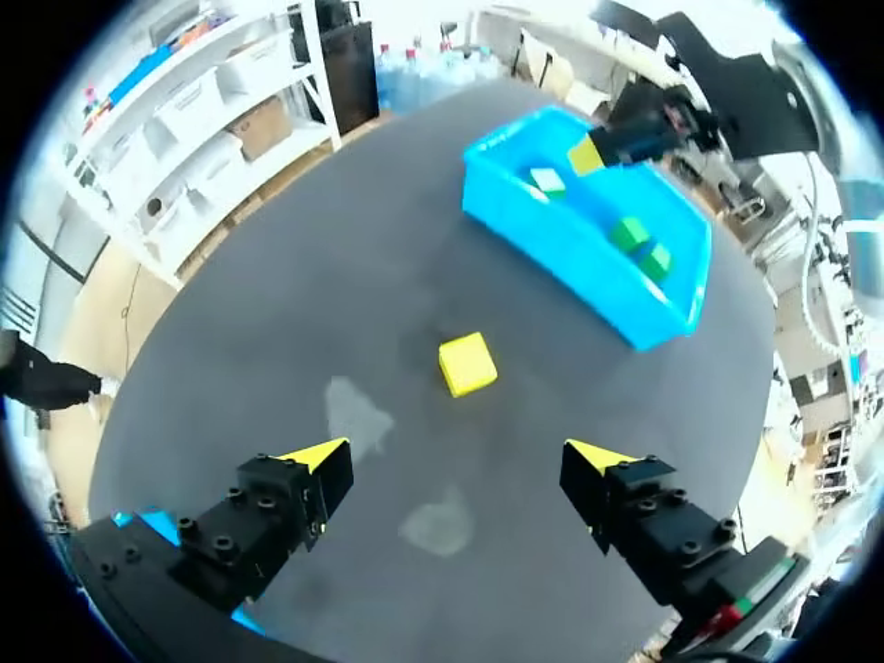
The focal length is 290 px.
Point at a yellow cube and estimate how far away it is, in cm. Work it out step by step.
Pixel: (464, 358)
Edge pixels: (457, 339), (476, 388)
Size in pixels = √((476 - 457)² + (388 - 339)²) = 53 px
Actual size ≈ 3.5 cm
Depth = focal length × actual size / size in pixels = 290 × 3.5 / 53 = 19.2 cm
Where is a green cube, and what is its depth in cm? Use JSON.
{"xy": [627, 235], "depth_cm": 24.1}
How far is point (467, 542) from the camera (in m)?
0.179
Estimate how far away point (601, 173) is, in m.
0.271
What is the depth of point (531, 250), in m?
0.243
